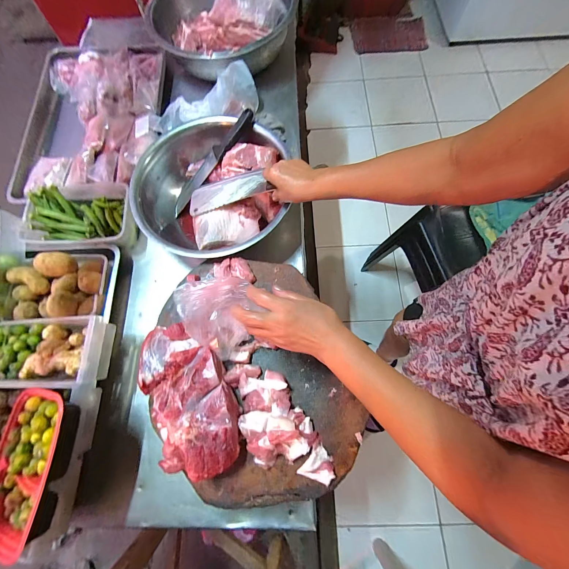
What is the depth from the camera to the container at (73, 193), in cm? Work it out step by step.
Edge pixels: (22, 217), (133, 217)
Actual size parallel to the image plane: about 28.3 cm
Size in pixels = 133 - 22 = 111 px
Focal length: about 270 px
Distance from the camera = focal length * actual size / size in pixels = 270 * 28.3 / 111 = 68.8 cm
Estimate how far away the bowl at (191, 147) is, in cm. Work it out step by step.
Edge pixels: (129, 205), (290, 205)
Actual size parallel to the image plane: about 40.0 cm
Size in pixels = 290 - 129 = 161 px
Distance from the camera = focal length * actual size / size in pixels = 270 * 40.0 / 161 = 67.1 cm
